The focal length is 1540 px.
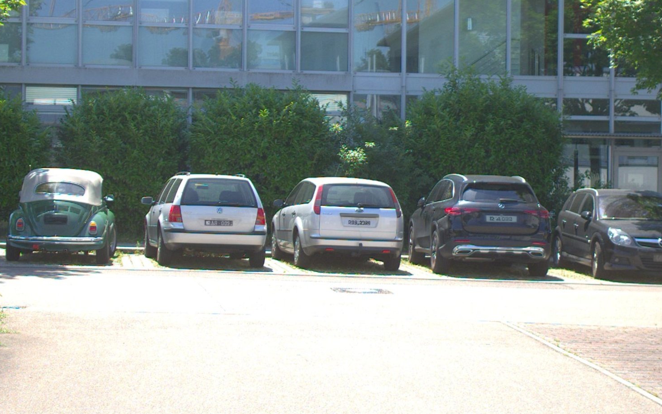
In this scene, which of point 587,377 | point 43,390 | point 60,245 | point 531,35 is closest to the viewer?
point 43,390

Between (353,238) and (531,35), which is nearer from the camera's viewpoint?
(353,238)

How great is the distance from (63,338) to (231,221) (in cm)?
1028

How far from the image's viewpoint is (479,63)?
30.7 m

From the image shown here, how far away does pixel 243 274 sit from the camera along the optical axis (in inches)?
906

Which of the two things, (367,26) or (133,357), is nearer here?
(133,357)

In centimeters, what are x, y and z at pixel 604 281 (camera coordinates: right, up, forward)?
(437, -118, 2460)

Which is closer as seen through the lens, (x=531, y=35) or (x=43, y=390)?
(x=43, y=390)

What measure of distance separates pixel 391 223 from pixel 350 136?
21.0ft

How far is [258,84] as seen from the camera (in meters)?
34.1

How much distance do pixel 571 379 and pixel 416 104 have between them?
23.1 m

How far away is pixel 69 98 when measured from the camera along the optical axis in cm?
3366

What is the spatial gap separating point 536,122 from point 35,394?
21426mm

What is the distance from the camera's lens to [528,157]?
30696 millimetres

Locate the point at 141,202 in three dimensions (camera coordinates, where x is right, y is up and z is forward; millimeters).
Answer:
(-3755, 83, 30534)

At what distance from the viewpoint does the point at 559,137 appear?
31085mm

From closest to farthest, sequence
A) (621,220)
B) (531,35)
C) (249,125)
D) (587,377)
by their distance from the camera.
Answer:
(587,377) → (621,220) → (249,125) → (531,35)

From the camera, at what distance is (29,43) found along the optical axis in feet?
110

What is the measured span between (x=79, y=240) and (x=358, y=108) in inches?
359

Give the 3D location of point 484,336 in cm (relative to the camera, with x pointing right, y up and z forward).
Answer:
(150, -126, 1504)

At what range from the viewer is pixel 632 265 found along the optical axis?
80.4 ft

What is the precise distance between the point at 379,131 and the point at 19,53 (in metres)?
8.43

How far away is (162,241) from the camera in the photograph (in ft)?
88.6
